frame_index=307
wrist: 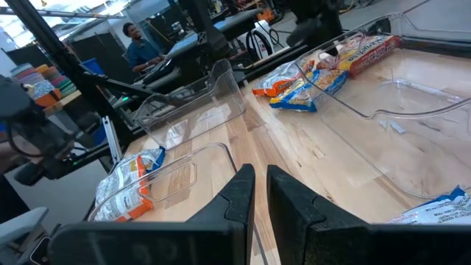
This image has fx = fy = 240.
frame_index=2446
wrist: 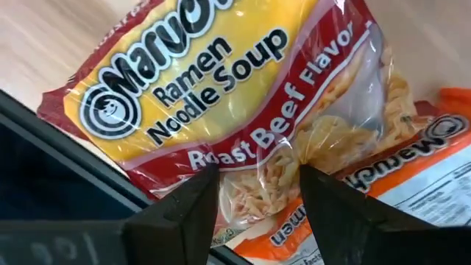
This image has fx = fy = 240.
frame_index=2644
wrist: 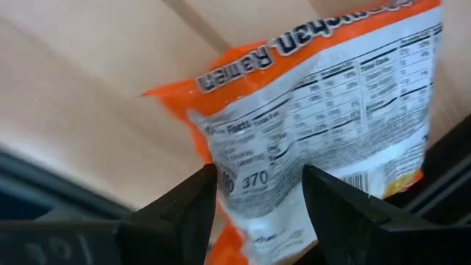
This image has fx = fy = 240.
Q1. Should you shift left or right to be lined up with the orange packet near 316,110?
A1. right

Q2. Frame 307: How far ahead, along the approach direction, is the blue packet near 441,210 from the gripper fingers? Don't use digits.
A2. two centimetres

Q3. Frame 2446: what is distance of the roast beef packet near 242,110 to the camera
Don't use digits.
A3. nine centimetres

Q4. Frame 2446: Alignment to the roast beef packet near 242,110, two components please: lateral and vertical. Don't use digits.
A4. one centimetre left and three centimetres up

